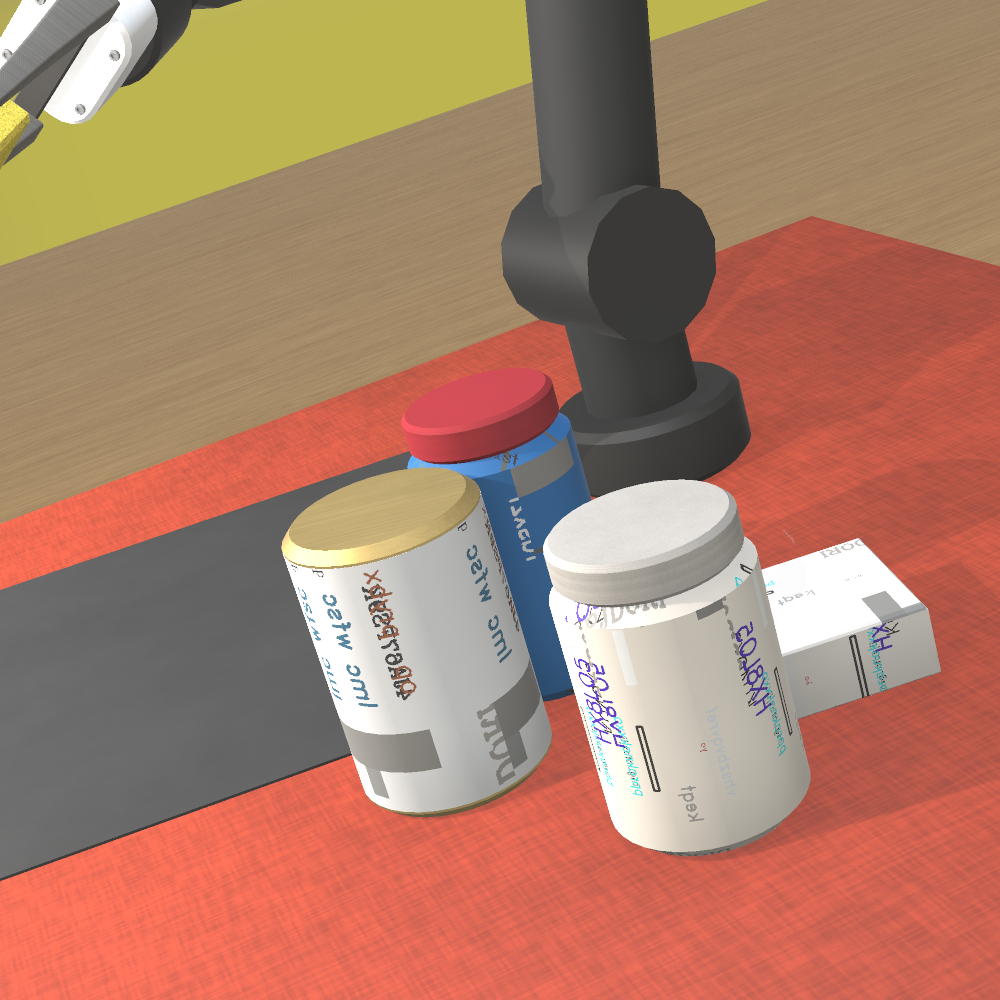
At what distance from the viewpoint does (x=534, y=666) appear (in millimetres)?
737

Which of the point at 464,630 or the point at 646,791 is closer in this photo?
the point at 646,791

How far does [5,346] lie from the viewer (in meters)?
4.274

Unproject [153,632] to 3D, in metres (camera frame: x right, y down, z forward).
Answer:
(-0.167, 0.064, 0.921)

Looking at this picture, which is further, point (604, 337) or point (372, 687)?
point (604, 337)

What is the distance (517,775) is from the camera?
0.692 m

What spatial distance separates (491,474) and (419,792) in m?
0.119

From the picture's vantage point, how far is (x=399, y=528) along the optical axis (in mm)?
659

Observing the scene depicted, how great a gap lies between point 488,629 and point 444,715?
0.111ft

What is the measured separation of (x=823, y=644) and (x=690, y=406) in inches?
9.67

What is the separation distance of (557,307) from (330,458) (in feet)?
0.772

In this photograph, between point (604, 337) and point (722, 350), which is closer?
point (604, 337)

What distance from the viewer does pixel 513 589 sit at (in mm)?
725

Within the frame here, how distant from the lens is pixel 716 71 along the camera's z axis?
4.955m

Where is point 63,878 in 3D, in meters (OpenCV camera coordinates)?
(-0.166, 0.144, 0.727)

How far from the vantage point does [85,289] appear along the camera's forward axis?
4.595m

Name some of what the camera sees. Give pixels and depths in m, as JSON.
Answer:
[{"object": "can", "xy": [419, 640], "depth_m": 0.662}]

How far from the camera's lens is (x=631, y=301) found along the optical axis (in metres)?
0.874
